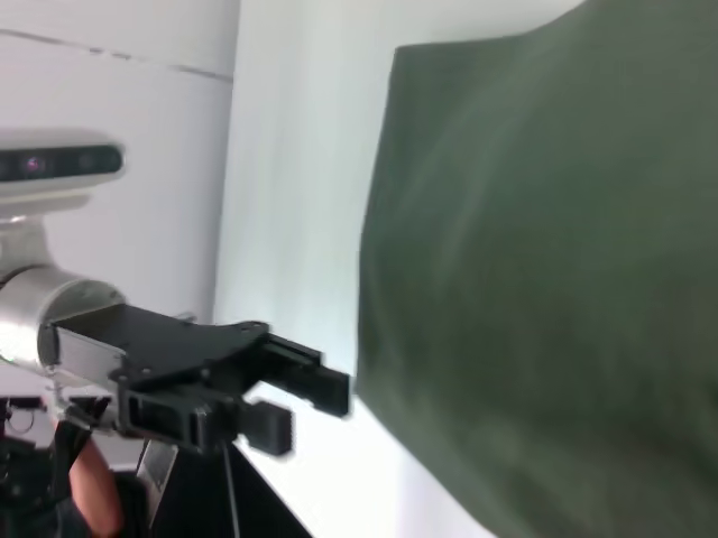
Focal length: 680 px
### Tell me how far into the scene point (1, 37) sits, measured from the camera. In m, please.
Roughly 0.780m

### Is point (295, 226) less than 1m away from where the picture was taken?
Yes

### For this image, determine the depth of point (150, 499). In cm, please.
Roughly 188.4cm

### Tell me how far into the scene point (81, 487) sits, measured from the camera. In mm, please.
Roughly 1707mm

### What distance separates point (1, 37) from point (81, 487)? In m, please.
Roughly 1.261m

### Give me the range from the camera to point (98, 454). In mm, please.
Roughly 1768mm

